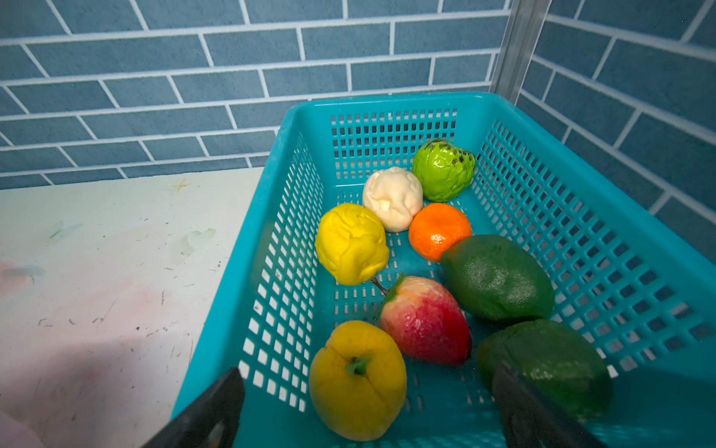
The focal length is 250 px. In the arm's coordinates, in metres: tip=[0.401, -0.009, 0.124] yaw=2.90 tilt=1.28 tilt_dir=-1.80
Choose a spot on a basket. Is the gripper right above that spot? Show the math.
Basket: pixel (386, 101)
Going straight down, the gripper lands at: (365, 421)
Error right in the image: about 0.033 m
Error up in the image: about 0.308 m
Image right, in the arm's axes = (cos(yaw), sin(yaw)) = (cos(2.90), sin(2.90)) = (-0.971, 0.239)
Image up, in the arm's axes = (-sin(yaw), cos(yaw)) = (-0.239, -0.971)
Move = error right * image right + error up * image up = 0.033 * (-0.971, 0.239) + 0.308 * (-0.239, -0.971) = (-0.106, -0.291) m
Goal = tip + move = (0.401, -0.009) + (-0.106, -0.291) = (0.295, -0.300) m
Length of the move = sqrt((-0.106)^2 + (-0.291)^2) = 0.310 m
Lined up (within 0.02 m)? 0.310 >= 0.02, so no
